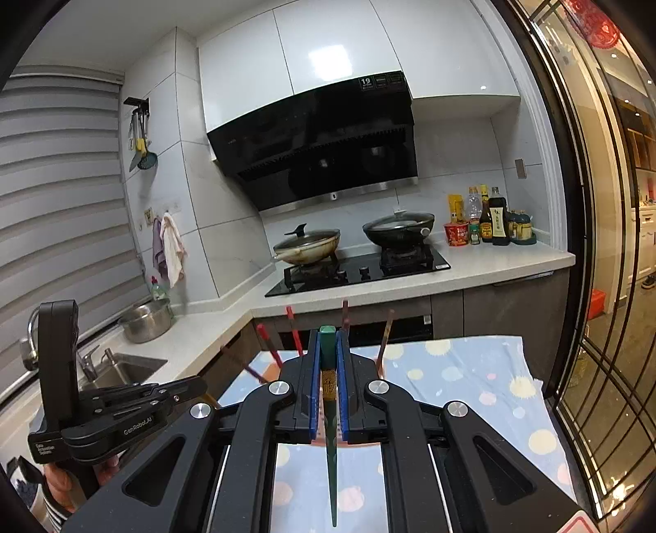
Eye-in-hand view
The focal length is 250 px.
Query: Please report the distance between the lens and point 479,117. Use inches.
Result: ~40.4in
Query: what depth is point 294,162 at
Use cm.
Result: ~114.3cm
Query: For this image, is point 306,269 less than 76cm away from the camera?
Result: nope
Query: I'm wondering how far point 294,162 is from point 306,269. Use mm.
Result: ~522mm
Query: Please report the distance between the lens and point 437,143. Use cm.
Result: ~114.4cm
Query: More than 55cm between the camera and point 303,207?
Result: yep
